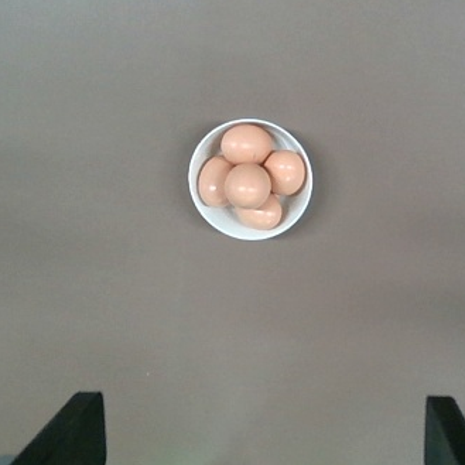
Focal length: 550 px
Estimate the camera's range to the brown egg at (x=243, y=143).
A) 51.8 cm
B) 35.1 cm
A

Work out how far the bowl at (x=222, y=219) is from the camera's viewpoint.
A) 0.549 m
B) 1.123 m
A

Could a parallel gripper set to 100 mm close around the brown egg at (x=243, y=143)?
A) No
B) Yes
B

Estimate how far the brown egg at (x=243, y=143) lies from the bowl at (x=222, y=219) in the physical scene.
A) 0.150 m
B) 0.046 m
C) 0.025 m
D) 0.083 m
D

